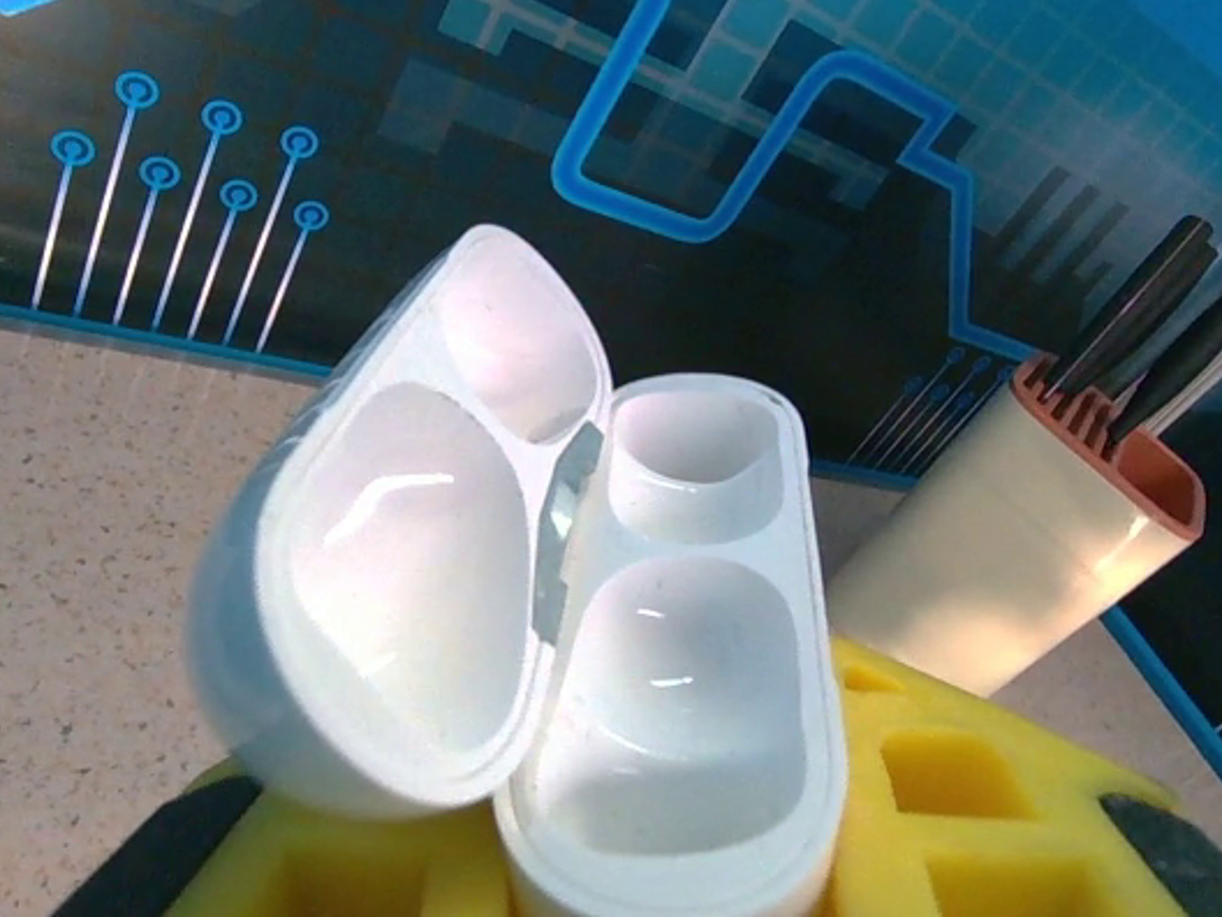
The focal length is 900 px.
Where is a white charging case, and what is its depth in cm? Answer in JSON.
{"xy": [517, 582], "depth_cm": 6.4}
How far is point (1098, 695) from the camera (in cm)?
71.2
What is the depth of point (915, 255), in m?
0.66
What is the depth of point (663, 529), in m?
0.07
